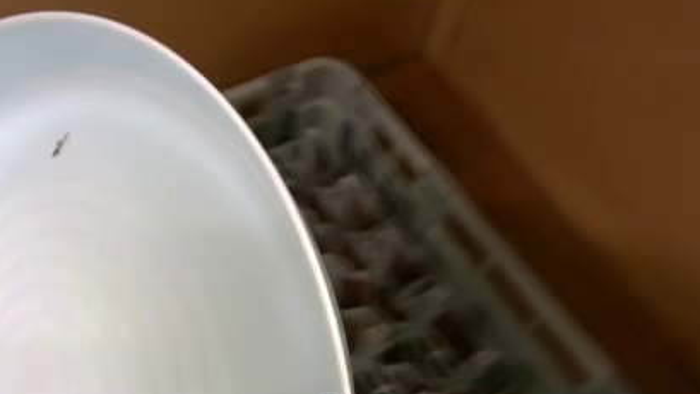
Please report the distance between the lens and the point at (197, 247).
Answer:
132 millimeters
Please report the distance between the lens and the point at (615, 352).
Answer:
466 millimeters
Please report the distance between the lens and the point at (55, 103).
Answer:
144 millimeters
